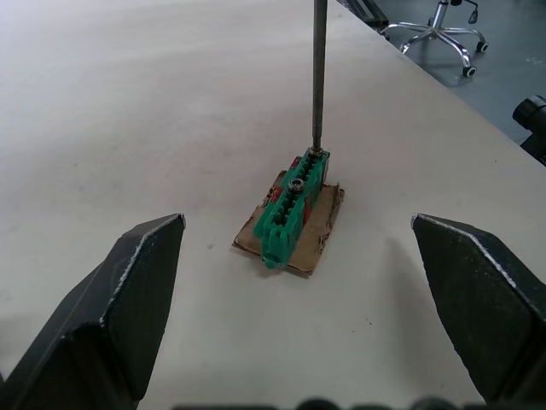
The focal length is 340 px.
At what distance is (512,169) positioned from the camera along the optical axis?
0.129 metres

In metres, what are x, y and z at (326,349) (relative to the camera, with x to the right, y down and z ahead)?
(0.014, 0.038, 0.089)

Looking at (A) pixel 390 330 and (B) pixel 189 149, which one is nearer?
(A) pixel 390 330

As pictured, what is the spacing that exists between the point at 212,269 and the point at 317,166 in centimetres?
4.8

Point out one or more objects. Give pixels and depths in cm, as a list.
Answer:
- small green block (295,203): 10.5 cm

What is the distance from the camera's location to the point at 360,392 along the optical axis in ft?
0.266

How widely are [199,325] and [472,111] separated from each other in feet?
0.502

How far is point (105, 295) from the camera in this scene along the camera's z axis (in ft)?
0.198

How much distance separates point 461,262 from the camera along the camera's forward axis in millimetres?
76

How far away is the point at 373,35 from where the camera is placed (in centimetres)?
22.1

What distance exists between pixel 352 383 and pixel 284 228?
4.4 centimetres

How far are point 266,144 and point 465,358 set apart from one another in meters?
0.105

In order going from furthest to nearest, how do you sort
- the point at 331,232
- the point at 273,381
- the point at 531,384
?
the point at 331,232 → the point at 273,381 → the point at 531,384

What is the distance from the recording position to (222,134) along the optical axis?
15.4 cm

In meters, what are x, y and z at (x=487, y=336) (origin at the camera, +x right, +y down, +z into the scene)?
(0.043, 0.026, 0.067)

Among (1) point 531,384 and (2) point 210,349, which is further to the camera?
(2) point 210,349

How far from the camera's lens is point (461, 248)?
0.249ft

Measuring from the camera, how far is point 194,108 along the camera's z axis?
170 millimetres
